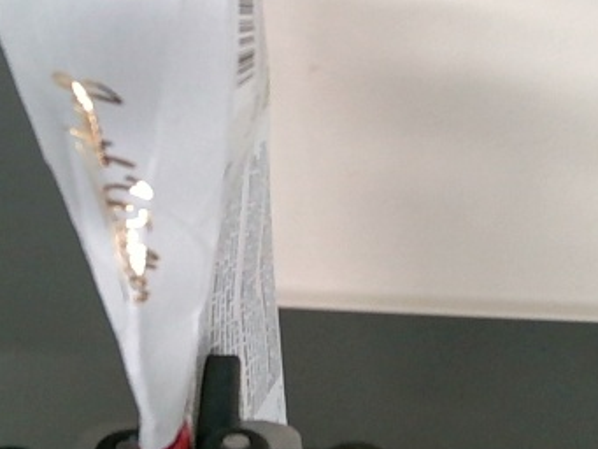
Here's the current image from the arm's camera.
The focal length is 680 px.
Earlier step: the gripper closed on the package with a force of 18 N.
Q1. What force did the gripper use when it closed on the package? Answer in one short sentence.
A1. The gripper closed with a force of 18 N.

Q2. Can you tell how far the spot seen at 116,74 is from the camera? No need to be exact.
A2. The camera sees the spot seen at 116,74 at a depth of 10 centimeters.

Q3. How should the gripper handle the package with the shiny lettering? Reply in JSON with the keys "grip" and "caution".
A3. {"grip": "gentle but firm", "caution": "avoid squeezing hard, as the packaging could crumple or tear"}

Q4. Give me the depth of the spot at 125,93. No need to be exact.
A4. From the look of it, the spot at 125,93 is 10 centimeters from the camera.

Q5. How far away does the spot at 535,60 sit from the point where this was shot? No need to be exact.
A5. Seen from the camera, the spot at 535,60 lies at a depth of 36 centimeters.

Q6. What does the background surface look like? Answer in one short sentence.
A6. It is a plain, dark grey surface.

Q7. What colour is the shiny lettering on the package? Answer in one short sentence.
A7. The shiny lettering is gold.

